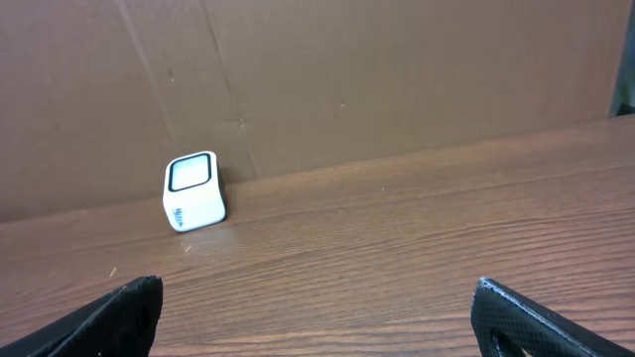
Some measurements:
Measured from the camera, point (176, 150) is 25.8 inches away.
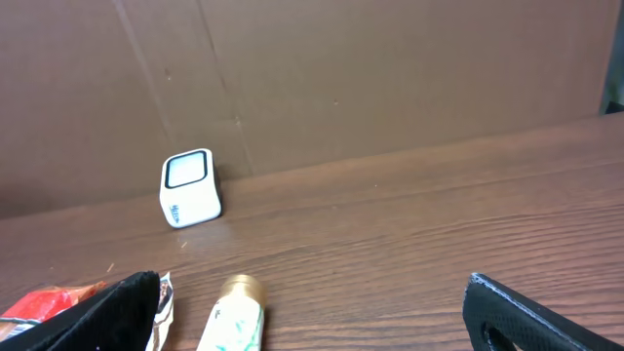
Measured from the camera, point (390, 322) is 11.5 inches away.
